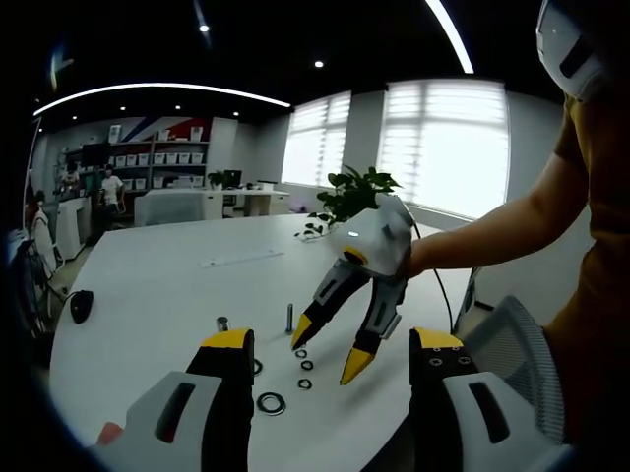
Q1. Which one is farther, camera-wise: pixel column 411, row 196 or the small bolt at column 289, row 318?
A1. pixel column 411, row 196

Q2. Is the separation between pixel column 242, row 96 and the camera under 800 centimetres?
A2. yes

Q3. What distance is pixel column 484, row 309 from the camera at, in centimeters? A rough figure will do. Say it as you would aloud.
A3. one hundred sixty-three centimetres

